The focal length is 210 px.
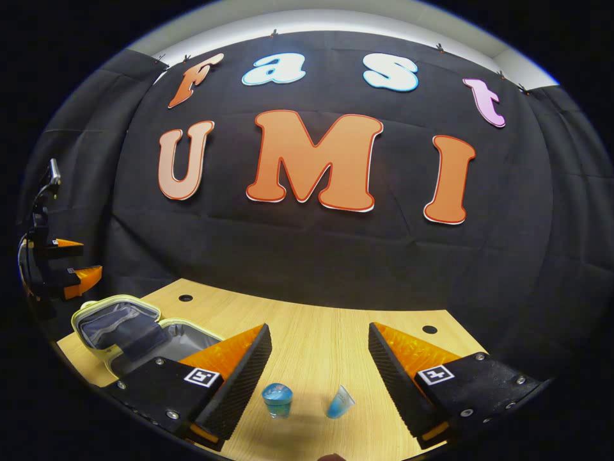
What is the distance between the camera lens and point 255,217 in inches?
24.46

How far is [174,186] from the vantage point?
636 millimetres

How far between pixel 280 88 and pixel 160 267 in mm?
959

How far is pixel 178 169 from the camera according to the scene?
62.4 cm

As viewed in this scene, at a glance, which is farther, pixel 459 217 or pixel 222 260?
pixel 222 260

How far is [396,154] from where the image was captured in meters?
0.505

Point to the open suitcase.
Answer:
(121, 326)

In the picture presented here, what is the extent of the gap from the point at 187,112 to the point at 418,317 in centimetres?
124.4

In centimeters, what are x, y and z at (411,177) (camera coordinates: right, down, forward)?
(29.7, -17.7, 51.4)

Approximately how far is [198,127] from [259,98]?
0.243m

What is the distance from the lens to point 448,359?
0.068 metres

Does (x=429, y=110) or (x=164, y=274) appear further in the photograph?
(x=164, y=274)

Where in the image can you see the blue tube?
[339,403]

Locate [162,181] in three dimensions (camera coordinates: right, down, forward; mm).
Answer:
(-578, -225, 643)

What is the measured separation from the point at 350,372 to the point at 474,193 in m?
0.690

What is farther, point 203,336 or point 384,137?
point 384,137

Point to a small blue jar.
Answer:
(277, 397)

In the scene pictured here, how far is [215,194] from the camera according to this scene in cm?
62.0

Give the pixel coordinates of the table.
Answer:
(320, 339)

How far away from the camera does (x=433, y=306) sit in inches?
24.27

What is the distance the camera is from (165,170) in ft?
2.069
